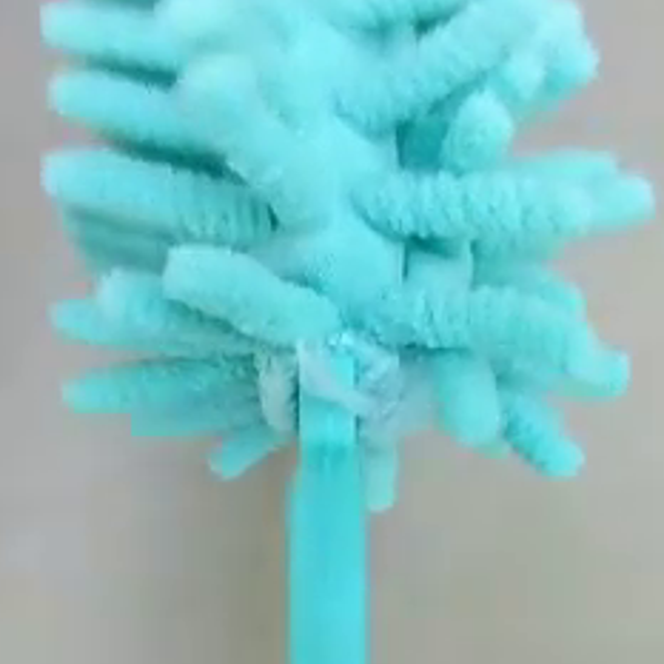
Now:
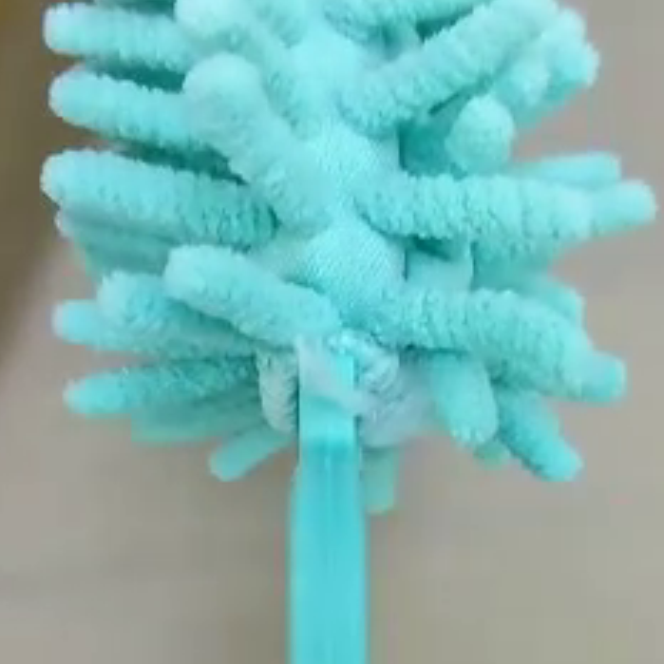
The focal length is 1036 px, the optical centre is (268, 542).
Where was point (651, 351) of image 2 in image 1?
hidden
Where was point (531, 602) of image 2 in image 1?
[417, 497]
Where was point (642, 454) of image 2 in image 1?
hidden
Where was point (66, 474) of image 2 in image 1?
out of view
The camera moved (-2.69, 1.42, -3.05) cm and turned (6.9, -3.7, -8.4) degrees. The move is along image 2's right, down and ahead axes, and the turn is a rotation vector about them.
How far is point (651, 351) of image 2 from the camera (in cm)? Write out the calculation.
In image 1: hidden, so can't triangulate
Depth by eye: about 39.1 cm
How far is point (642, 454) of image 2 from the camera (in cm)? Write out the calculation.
In image 1: hidden, so can't triangulate
Depth by eye: about 39.3 cm
